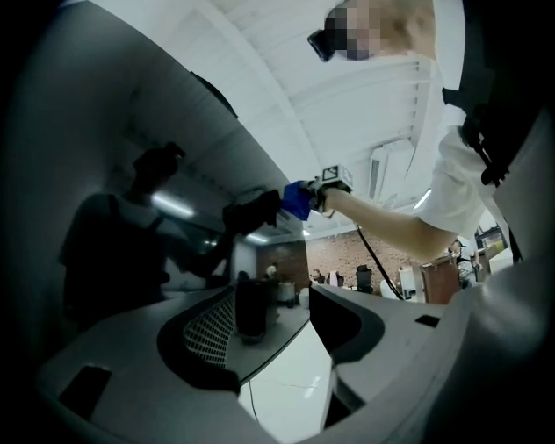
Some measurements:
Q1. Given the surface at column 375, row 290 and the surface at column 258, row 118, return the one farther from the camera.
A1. the surface at column 375, row 290

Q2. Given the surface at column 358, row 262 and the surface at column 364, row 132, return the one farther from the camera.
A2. the surface at column 358, row 262

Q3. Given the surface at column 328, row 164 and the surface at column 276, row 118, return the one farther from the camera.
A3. the surface at column 328, row 164

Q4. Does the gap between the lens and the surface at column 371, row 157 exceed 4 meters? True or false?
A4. false

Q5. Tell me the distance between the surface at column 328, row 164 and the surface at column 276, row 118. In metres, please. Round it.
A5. 1.3 meters

